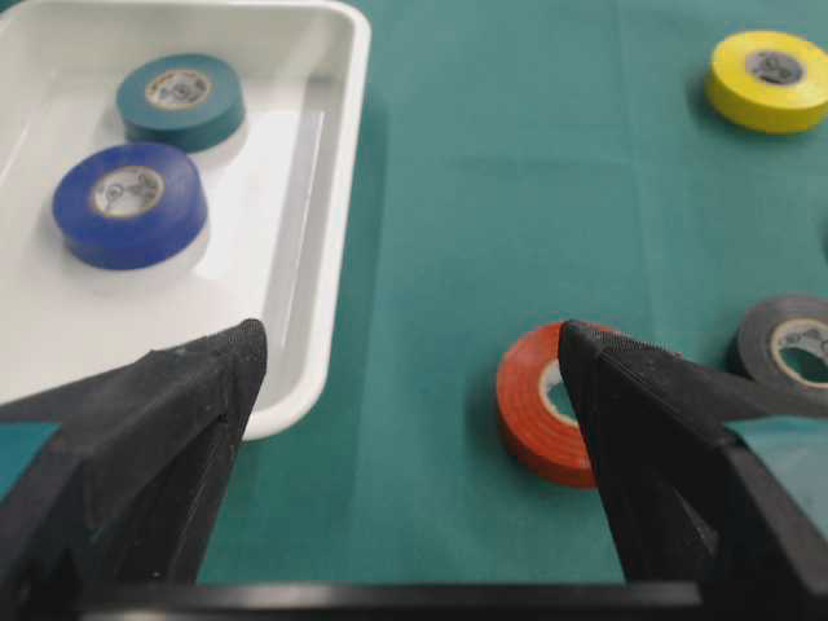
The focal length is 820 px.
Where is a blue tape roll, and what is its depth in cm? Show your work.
Pixel: (131, 206)
Edges: (57, 224), (201, 188)
Span in the image = sqrt((201 - 57)^2 + (224 - 188)^2) = 148 px
Physical span ≈ 7.3 cm
Depth = focal length * physical span / span in the image = 820 * 7.3 / 148 = 40.4 cm
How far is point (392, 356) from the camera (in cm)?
38.9
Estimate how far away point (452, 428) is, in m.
0.366
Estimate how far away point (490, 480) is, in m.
0.351
